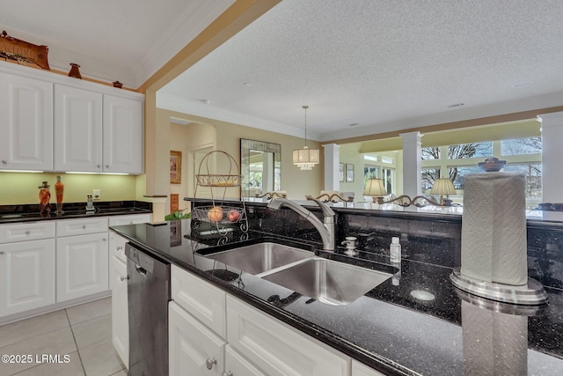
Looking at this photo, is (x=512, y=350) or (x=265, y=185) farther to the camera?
(x=265, y=185)

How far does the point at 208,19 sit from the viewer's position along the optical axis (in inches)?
85.4

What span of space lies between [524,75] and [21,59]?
19.0 ft

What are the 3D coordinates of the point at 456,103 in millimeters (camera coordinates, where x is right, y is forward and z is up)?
(3116, 4664, 1507)

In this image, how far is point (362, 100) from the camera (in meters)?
4.52

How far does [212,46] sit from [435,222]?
221cm

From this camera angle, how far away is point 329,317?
593mm

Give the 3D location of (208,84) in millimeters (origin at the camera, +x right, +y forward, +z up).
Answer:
(-1066, 3795, 1494)

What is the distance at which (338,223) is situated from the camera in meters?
1.29

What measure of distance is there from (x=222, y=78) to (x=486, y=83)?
374 cm

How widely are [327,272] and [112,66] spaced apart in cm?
363

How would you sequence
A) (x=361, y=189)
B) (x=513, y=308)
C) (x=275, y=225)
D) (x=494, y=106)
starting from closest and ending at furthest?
(x=513, y=308) < (x=275, y=225) < (x=494, y=106) < (x=361, y=189)

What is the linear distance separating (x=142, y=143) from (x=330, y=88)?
274 cm

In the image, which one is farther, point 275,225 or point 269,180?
point 269,180

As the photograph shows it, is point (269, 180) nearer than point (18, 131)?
No

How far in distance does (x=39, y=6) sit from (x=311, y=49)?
8.07ft

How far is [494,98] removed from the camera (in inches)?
173

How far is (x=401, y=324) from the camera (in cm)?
56

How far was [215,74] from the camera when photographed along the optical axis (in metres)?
3.45

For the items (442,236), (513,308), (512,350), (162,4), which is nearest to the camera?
(512,350)

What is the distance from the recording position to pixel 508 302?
654 mm

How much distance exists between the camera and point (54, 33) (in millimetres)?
2592

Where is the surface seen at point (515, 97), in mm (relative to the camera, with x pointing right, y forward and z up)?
(3914, 4363, 1513)
